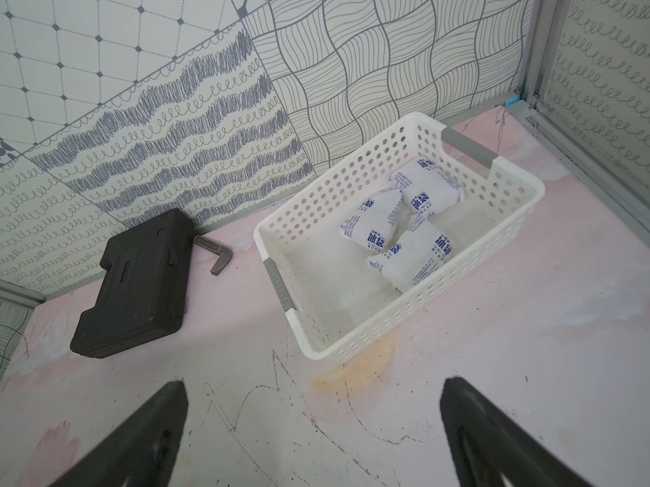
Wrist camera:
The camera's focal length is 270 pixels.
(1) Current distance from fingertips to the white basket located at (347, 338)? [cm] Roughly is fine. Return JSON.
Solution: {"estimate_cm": 19}
